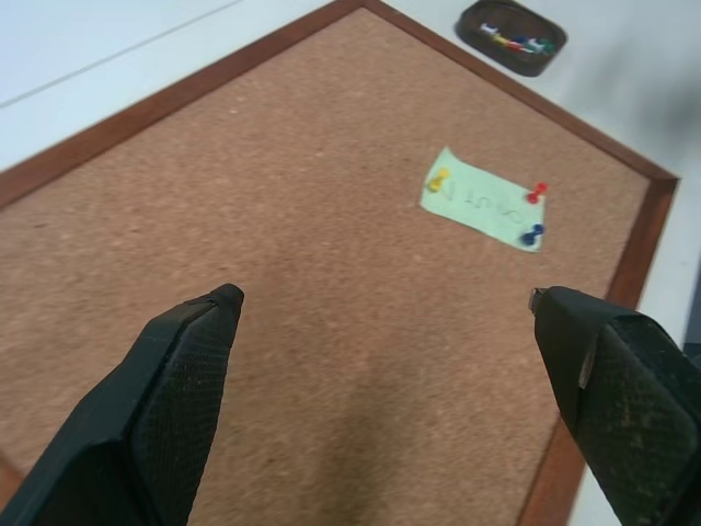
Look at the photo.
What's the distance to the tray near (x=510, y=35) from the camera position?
around 37 cm
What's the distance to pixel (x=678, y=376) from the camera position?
around 6 cm
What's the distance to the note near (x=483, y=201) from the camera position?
around 26 cm
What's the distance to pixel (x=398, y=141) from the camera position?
around 27 cm
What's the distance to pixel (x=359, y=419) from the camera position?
around 18 cm
